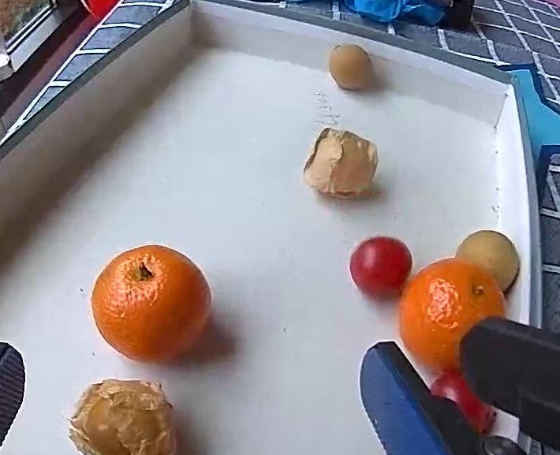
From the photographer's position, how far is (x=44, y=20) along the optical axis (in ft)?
3.594

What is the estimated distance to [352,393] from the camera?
0.153 meters

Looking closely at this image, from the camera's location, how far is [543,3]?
0.449 metres

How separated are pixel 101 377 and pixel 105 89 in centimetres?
14.3

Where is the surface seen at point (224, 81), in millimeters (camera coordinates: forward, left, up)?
(266, 30, 83)

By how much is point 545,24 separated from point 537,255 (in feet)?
1.183

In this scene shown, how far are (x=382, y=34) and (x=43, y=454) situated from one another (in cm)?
26.2

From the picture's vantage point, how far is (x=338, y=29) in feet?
0.876

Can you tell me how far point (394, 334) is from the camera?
0.169 meters

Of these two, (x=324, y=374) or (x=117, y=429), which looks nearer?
(x=117, y=429)

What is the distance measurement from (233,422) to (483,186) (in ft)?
0.541

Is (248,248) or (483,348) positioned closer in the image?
(483,348)

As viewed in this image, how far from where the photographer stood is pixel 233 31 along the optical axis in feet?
0.935

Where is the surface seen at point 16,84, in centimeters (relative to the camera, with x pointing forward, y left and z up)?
(92.8, 57.5, 32.2)

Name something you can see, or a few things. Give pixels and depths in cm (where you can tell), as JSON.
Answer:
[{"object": "white tray", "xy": [523, 187], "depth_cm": 19.2}, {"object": "cherry tomato", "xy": [468, 396]}]

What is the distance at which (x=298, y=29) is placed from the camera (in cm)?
27.3

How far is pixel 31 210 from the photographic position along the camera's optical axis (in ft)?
0.618

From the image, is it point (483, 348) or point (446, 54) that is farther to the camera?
point (446, 54)
